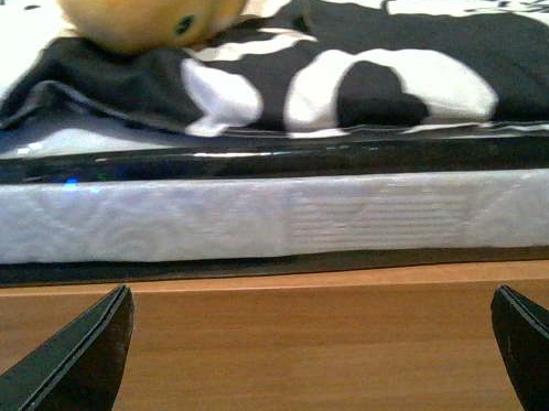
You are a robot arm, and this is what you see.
What is the depth value of the point at (412, 248)?
About 27.9 cm
What is the depth value of the point at (329, 390)?
About 31.7 cm
What is the depth value of the point at (442, 184)?
About 25.6 cm
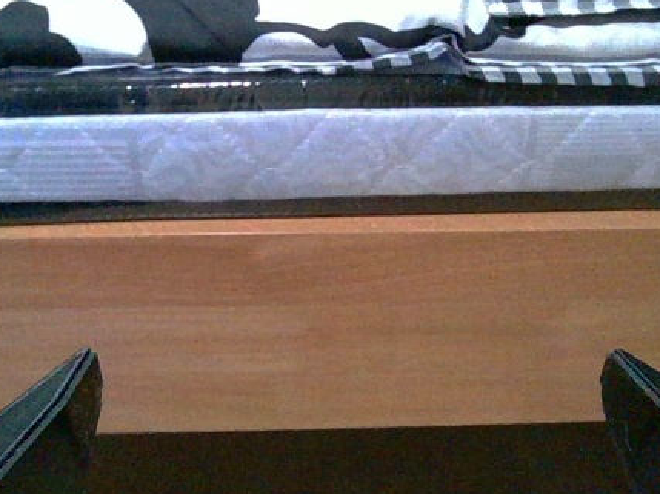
What is the depth value of the point at (368, 219)?
About 38.2 cm
What is the depth value of the point at (145, 282)?
About 36.5 cm
What is the depth value of the point at (50, 20)?
About 34.5 cm
